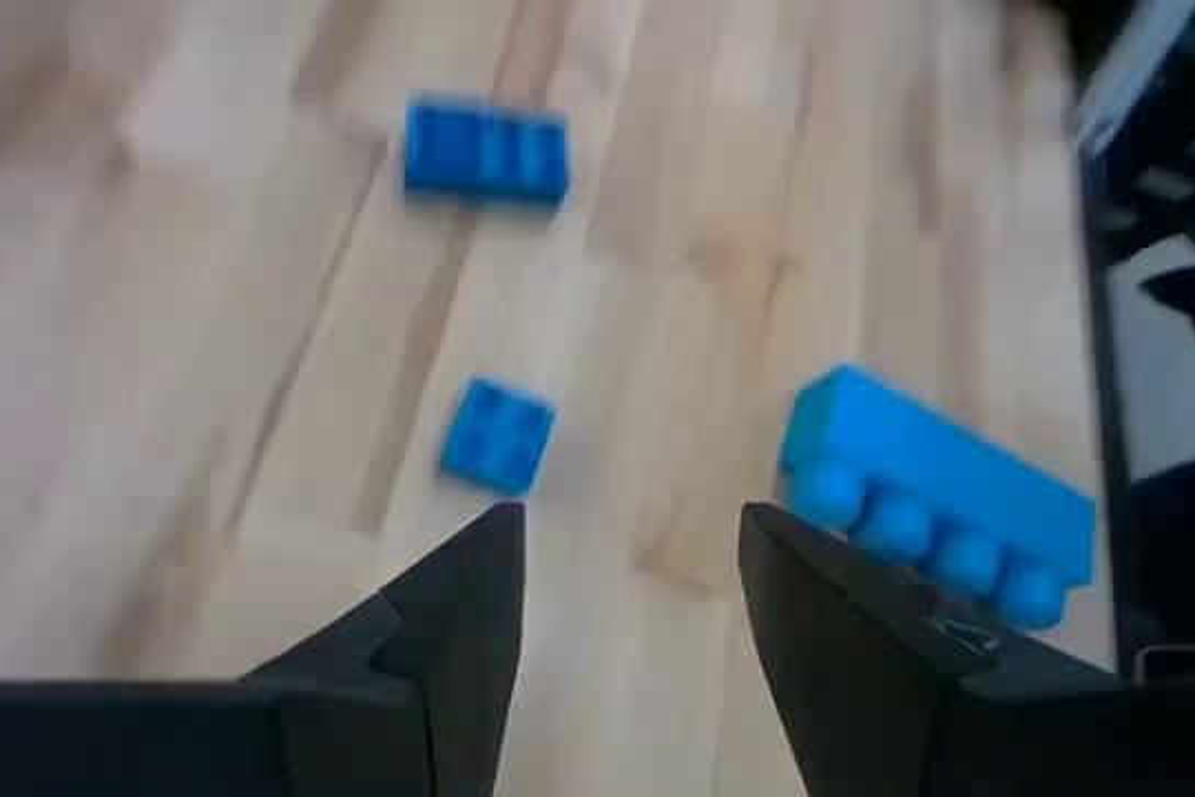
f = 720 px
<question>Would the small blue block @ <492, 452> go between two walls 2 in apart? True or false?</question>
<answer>True</answer>
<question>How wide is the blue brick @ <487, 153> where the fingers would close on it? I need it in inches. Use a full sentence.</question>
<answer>To grasp the blue brick @ <487, 153>, the gripper must open about 1.4 in.</answer>
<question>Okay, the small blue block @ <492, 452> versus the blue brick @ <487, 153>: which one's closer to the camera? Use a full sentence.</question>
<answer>Of the blue brick @ <487, 153> and the small blue block @ <492, 452>, the one nearer the lens is the small blue block.</answer>
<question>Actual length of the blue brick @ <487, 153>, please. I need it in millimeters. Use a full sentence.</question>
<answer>Lengthwise, the blue brick @ <487, 153> comes in at around 62 mm.</answer>
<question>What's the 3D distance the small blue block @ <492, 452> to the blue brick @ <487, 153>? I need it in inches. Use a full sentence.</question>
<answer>The direct distance between the small blue block @ <492, 452> and the blue brick @ <487, 153> works out to 4.6 in.</answer>
